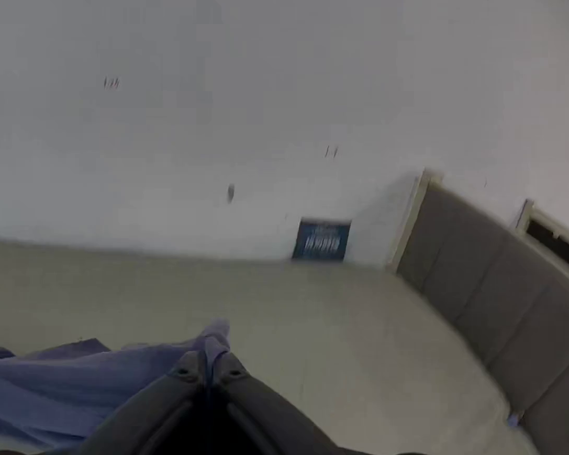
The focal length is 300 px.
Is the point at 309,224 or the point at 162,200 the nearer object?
the point at 162,200

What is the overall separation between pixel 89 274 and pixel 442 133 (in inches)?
44.18

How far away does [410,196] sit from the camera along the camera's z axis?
3.100ft

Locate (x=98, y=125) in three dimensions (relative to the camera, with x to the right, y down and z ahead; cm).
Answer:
(-46.2, -26.6, 62.5)

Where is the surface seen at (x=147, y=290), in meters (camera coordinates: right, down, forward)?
(-0.311, 0.150, 0.627)

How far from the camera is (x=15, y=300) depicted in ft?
1.459

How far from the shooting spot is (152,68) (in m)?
0.606

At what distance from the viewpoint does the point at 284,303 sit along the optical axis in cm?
70.0

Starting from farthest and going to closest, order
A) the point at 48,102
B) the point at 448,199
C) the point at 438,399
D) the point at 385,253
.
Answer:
the point at 385,253
the point at 448,199
the point at 48,102
the point at 438,399

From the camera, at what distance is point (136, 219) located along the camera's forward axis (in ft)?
2.491

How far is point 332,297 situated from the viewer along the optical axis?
0.764 metres

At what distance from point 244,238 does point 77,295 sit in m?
0.489

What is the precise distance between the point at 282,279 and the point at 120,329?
437mm

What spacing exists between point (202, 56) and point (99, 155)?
0.373 metres

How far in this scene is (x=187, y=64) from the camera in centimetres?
62.7

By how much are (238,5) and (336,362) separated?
2.727ft

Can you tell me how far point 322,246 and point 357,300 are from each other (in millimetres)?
238

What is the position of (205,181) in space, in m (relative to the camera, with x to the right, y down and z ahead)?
(-0.209, -0.123, 0.769)

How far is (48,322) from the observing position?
0.438 m

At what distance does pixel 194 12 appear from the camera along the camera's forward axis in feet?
1.885

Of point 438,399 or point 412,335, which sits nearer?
point 438,399

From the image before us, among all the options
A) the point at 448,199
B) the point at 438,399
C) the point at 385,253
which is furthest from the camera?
the point at 385,253

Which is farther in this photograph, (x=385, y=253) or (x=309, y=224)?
(x=385, y=253)
